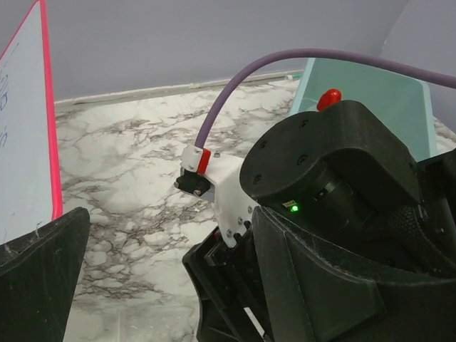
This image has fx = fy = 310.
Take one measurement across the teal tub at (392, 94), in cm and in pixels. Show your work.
True size: about 21.7 cm
Edge pixels: (302, 78), (434, 126)
Size in pixels = sqrt((434 - 302)^2 + (126 - 78)^2) = 140 px
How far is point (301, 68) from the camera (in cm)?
81.6
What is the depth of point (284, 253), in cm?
10.4
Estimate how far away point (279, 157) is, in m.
0.163
